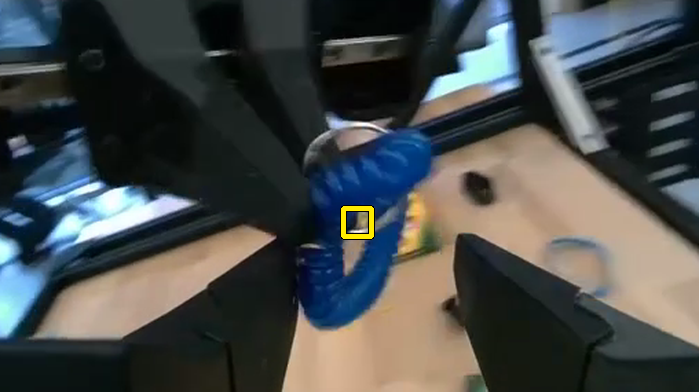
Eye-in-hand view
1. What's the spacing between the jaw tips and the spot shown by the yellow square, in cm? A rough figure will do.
2 cm
